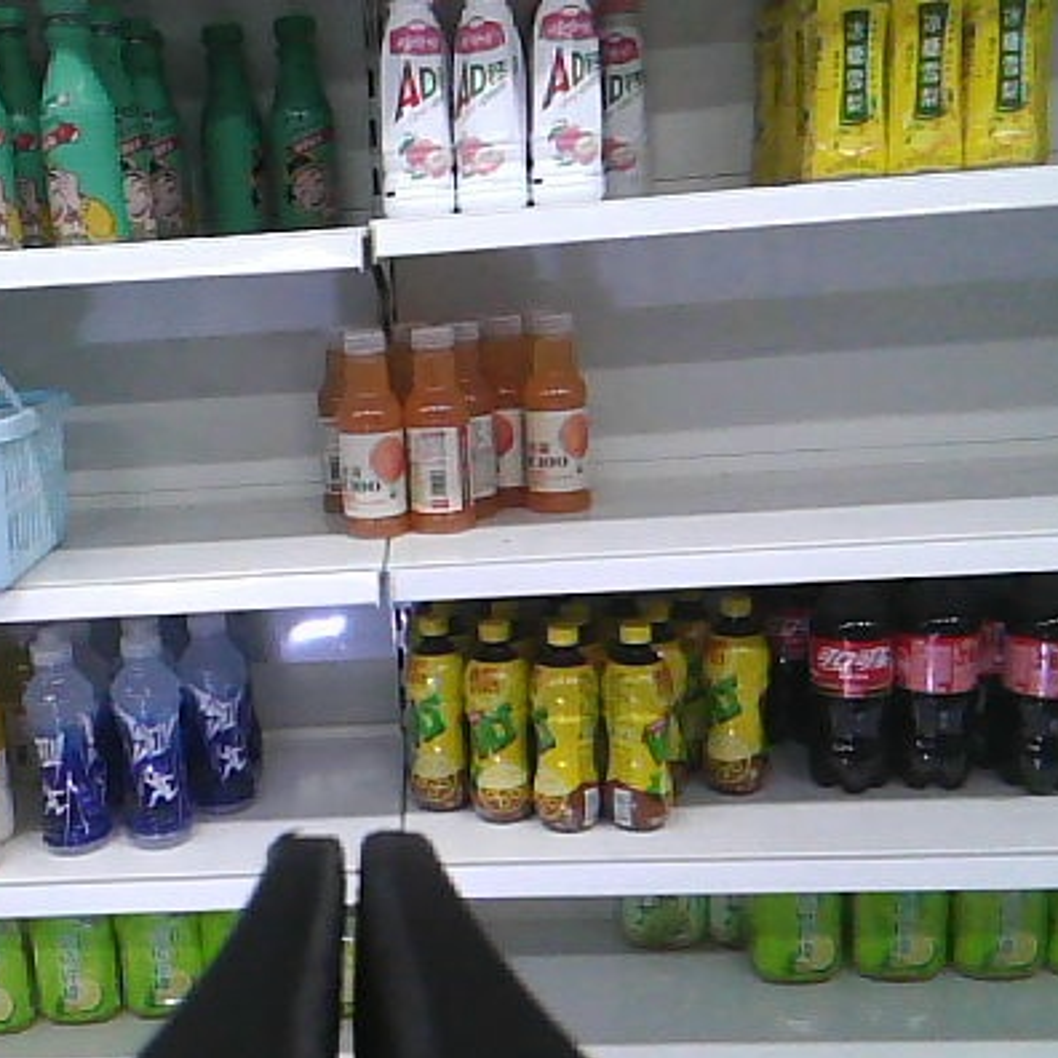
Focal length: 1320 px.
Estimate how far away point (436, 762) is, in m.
1.152
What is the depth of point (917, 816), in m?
1.266
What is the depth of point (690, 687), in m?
1.334
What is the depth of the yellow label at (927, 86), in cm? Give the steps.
True size ~ 5.6 cm
Opposite edges: (891, 86), (960, 86)
Size in the image = 960 - 891 = 69 px
Depth = focal length * true size / size in the image = 1320 * 5.6 / 69 = 107.1 cm
